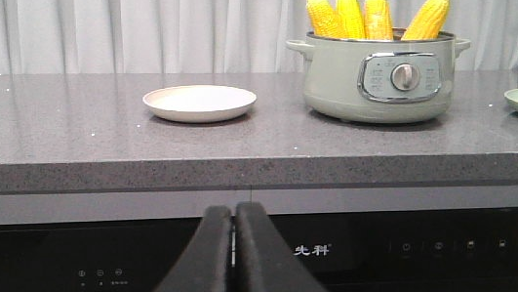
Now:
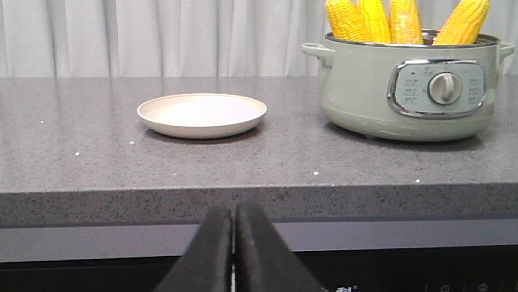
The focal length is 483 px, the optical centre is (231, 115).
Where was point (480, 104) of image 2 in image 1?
[436, 90]
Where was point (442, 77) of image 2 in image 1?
[402, 67]
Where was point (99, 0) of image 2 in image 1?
[104, 3]
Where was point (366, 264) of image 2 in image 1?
[338, 225]
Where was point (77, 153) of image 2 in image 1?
[92, 134]
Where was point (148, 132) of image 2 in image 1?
[153, 118]
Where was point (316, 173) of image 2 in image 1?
[296, 148]
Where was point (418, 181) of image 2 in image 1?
[379, 153]
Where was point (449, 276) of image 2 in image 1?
[409, 236]
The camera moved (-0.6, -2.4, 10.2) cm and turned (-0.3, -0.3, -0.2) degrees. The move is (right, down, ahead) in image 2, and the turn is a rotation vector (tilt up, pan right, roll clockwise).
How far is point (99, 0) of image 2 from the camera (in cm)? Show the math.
Same point in image 1: (104, 3)
Lens distortion: small
Without the rotation = (104, 3) rotated by (0.3, 0.3, 0.2) degrees = (107, 0)
Shift in x = 107 - 99 = 8 px, too small to triangulate
Depth ≈ 107.4 cm
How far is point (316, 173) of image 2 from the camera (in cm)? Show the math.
Same point in image 1: (296, 148)
Lens distortion: small
Without the rotation = (296, 148) rotated by (0.3, 0.3, 0.2) degrees = (298, 146)
Shift in y = 146 - 173 = -27 px
Pixels from centre = 146 - 115 = 31 px
Depth = (focal length * move down - pixels from centre * move ahead) / shift = (483 * (-2.4) - 31 * 10.2) / (-27) = (-1159.2 - 316.2) / (-27) = -1475.4 / (-27) = 54.6 cm
